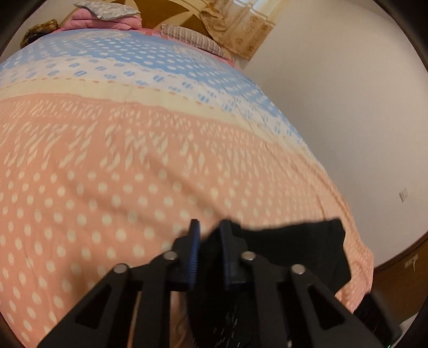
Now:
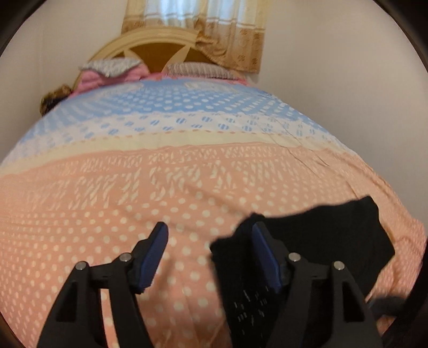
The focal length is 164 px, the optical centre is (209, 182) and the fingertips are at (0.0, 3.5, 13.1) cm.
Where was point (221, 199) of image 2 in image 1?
[189, 186]
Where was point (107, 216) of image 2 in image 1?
[43, 181]
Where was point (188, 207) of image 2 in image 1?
[146, 189]
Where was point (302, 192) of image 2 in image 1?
[277, 197]
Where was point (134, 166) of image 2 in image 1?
[90, 118]
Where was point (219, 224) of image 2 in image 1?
[184, 220]
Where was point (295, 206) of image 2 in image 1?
[269, 211]
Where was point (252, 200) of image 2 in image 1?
[226, 195]
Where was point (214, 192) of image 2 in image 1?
[182, 174]
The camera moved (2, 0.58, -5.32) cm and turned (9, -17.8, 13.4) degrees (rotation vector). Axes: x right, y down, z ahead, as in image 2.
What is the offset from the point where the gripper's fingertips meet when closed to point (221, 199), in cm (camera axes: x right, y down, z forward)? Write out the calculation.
Same point in image 1: (189, 186)
Lens distortion: small
Corrected for the turn = (189, 186) rotated by (-9, 17.8, -13.4) degrees = (245, 211)
Parallax in x = 245 − 221 = 24 px
Pixels from centre = 245 − 209 = 36 px
Depth = (focal length × move right − pixels from centre × move ahead) / parallax = (164 × 2 − 36 × (-5.32)) / 24 = (328 − (-191.52)) / 24 = 519.52 / 24 = 21.6 cm
Right of the camera = (x − centre x) × depth / focal length = (221 − 209) × 21.6 / 164 = 1.6 cm
Down from the camera = (y − centre y) × depth / focal length = (199 − 182) × 21.6 / 164 = 2.2 cm
Offset = (right, down, depth) − fingertips = (1.6, 2.2, 21.6) − (0.0, 3.5, 13.1) = (1.6, -1.3, 8.5) cm
Would closing now pinch that exact spot? no
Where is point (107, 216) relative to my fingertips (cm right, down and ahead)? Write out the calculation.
Same point in image 1: (43, 181)
Lens distortion: too large to triangulate
Estimated depth ≈ 19.1 cm
Right of the camera ≈ -14.0 cm
Down from the camera ≈ 4.6 cm
Offset = (right, down, depth) − fingertips = (-14.0, 4.6, 19.1) − (0.0, 3.5, 13.1) = (-14.0, 1.1, 6.0) cm
Would closing now pinch that exact spot? no
